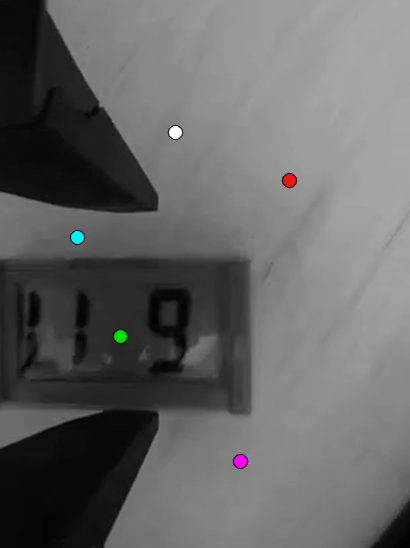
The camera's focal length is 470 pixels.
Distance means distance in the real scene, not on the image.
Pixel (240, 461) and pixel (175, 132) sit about 8.1 cm from each other.
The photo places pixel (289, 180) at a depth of 11.0 cm.
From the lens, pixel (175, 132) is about 11.3 cm away.
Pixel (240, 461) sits 11.5 cm from the camera.
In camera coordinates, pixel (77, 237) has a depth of 11.6 cm.
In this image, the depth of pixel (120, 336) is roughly 9.9 cm.
